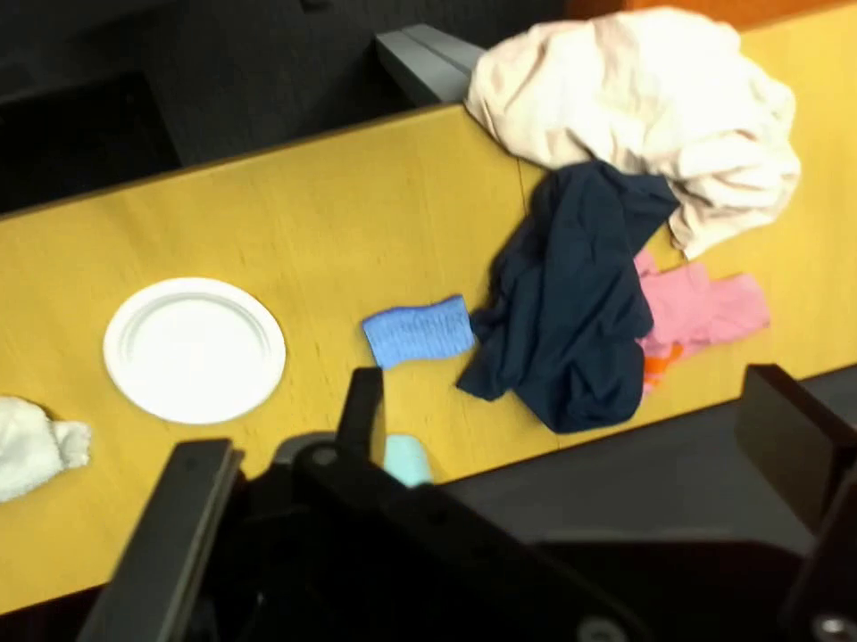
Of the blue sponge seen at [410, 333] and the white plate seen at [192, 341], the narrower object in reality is the blue sponge.
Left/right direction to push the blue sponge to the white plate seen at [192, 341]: left.
